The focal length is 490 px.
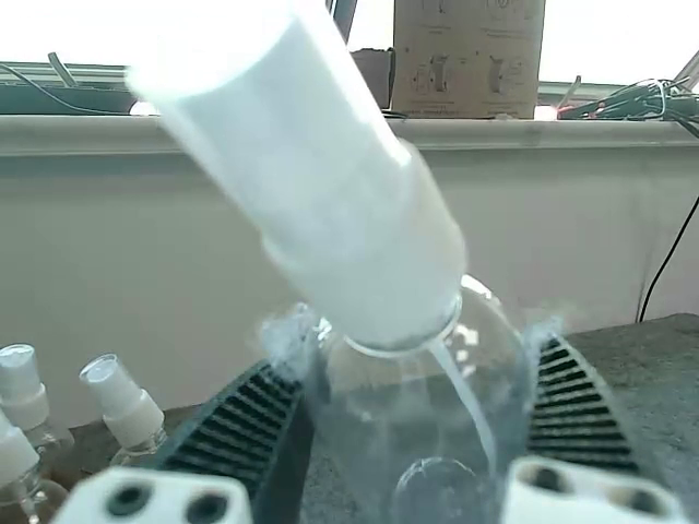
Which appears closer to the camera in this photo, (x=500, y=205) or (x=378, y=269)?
(x=378, y=269)

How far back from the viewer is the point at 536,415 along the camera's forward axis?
0.095 meters

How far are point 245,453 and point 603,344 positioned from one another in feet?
1.941

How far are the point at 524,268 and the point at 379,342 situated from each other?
0.507 meters

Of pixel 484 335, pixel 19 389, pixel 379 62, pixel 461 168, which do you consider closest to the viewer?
pixel 484 335

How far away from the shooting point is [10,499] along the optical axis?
0.685 feet

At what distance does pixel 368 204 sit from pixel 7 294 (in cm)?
43.3

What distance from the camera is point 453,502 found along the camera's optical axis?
0.353 ft

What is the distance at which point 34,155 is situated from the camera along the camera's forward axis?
387 mm

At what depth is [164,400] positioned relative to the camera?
1.532 ft

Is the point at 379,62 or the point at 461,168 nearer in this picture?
the point at 379,62

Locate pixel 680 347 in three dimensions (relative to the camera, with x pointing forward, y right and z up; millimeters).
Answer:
(571, 383, -100)

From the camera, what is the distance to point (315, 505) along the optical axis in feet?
1.117

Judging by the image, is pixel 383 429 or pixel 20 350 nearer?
pixel 383 429

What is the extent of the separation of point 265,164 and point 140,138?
349 millimetres

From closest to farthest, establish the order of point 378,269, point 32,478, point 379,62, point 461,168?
point 378,269
point 32,478
point 379,62
point 461,168

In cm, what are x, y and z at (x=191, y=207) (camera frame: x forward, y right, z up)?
(43.4, -13.9, 4.7)

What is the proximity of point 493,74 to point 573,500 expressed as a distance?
52.0cm

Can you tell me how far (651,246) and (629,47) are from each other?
28.3cm

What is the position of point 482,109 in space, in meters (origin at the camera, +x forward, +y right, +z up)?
(0.527, 0.142, 0.162)

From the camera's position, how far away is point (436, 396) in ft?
0.339

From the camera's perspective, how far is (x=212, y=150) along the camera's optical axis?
70 millimetres

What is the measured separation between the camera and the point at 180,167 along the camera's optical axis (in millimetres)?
423
